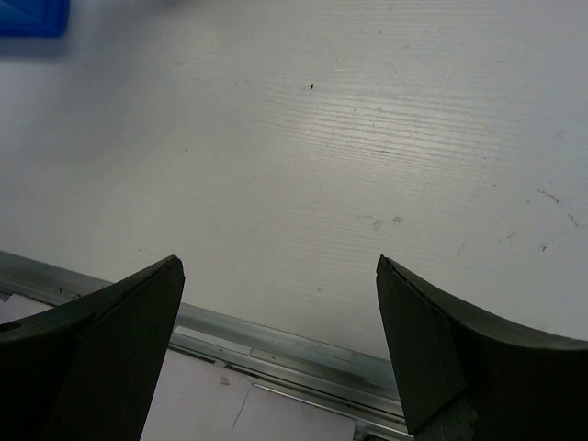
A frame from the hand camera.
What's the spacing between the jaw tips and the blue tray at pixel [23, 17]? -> 36.5 cm.
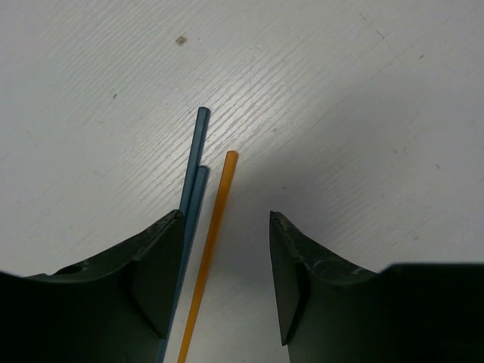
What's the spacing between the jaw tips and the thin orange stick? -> 5.3 cm.
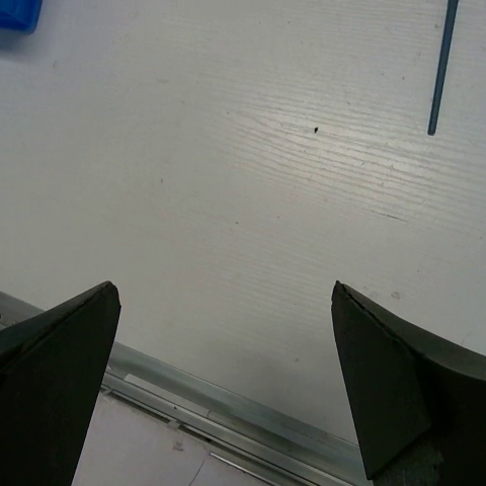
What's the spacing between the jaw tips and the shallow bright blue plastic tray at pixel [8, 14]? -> 32.3 cm.
